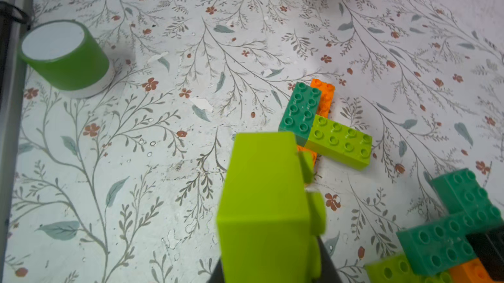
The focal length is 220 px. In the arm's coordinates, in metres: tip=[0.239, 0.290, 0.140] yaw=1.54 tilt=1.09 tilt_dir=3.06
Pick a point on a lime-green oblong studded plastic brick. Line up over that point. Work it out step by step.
Lime-green oblong studded plastic brick: pixel (263, 219)
Where the gripper would land: (276, 237)
Offset right in the picture ≈ -0.008 m
Offset up in the picture ≈ -0.003 m
Picture right, in the arm's axes = (cos(yaw), sin(yaw)) = (cos(1.54), sin(1.54)) = (0.031, 1.000)
Picture up, in the arm's axes = (-sin(yaw), cos(yaw)) = (-1.000, 0.031)
Move = offset right * picture right + offset up * picture up = -0.008 * (0.031, 1.000) + (-0.003) * (-1.000, 0.031) = (0.003, -0.008) m
Goal = tip + move = (0.239, 0.290) + (0.003, -0.008) = (0.242, 0.282) m
Distance to move = sqrt(0.003^2 + (-0.008)^2) = 0.009 m
Lined up to begin with (within 0.02 m)? 0.009 < 0.02, so yes
